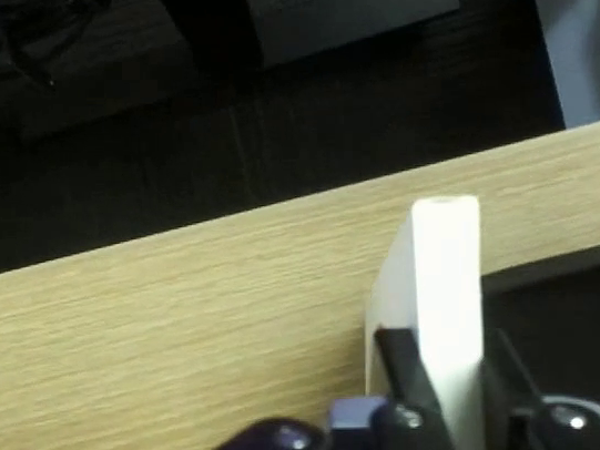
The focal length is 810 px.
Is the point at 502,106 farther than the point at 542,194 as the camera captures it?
Yes

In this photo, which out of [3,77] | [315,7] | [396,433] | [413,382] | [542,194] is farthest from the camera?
[315,7]

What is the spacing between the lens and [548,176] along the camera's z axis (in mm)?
364

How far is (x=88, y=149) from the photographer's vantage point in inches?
46.54

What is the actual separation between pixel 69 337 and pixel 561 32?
0.873 meters

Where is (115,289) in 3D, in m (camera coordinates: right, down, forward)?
(-0.084, 0.030, 0.369)

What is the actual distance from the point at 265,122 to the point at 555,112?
40.7 cm

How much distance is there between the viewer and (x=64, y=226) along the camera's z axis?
1178 mm

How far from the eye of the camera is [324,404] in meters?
0.363

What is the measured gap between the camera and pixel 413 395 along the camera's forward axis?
0.137 m

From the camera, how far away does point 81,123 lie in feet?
3.806

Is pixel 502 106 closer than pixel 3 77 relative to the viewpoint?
No

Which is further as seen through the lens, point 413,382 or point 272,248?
point 272,248

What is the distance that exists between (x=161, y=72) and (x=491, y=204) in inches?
33.94

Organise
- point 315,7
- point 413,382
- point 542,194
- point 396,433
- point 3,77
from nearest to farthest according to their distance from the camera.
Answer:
point 396,433
point 413,382
point 542,194
point 3,77
point 315,7

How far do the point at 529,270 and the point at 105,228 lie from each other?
0.945 meters

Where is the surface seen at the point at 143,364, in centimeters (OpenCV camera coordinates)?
(-7.1, 6.4, 36.7)

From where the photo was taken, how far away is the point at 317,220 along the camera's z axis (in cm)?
36.8

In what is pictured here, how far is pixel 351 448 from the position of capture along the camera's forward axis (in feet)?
0.414

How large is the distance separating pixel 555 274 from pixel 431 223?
0.504 feet

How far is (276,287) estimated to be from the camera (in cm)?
36.7

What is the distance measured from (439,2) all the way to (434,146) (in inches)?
7.58

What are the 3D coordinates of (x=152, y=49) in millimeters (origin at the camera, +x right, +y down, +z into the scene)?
(-209, -247, 1176)
